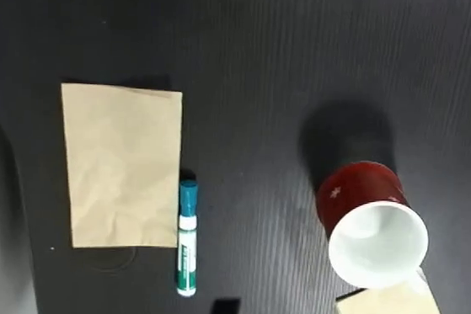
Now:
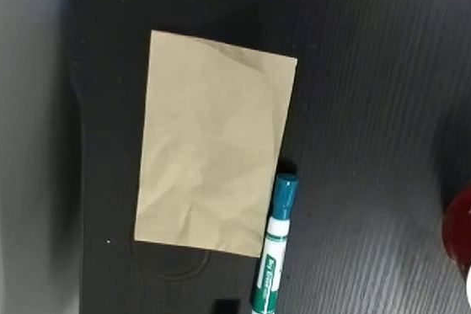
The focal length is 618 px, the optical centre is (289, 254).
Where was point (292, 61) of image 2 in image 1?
[178, 95]
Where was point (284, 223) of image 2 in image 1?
[191, 219]
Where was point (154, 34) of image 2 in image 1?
[64, 86]
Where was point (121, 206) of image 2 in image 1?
[59, 221]
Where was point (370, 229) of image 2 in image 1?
[260, 214]
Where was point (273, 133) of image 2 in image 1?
[172, 151]
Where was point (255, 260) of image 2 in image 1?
[174, 249]
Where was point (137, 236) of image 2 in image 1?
[76, 244]
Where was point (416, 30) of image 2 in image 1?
[271, 62]
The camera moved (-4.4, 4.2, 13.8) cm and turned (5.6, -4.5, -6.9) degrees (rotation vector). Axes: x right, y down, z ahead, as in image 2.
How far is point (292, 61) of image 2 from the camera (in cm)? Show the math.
Match in image 1: (178, 95)
Lens distortion: small
Without the rotation = (178, 95) rotated by (-5.6, 4.5, 6.9) degrees = (245, 150)
Parallax in y = 150 - 61 = 89 px
Pixels from centre = 150 - 254 = -104 px
Depth = (focal length × move down - pixels from centre × move ahead) / parallax = (618 × 4.2 - (-104) × 13.8) / 89 = (2595.6 - (-1435.2)) / 89 = 4030.8 / 89 = 45.3 cm
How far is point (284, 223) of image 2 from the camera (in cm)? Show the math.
Match in image 1: (191, 219)
Lens distortion: small
Without the rotation = (191, 219) rotated by (-5.6, 4.5, 6.9) degrees = (242, 271)
Parallax in y = 271 - 223 = 48 px
Pixels from centre = 271 - 254 = 17 px
Depth = (focal length × move down - pixels from centre × move ahead) / parallax = (618 × 4.2 - 17 × 13.8) / 48 = (2595.6 - 234.6) / 48 = 2361 / 48 = 49.2 cm
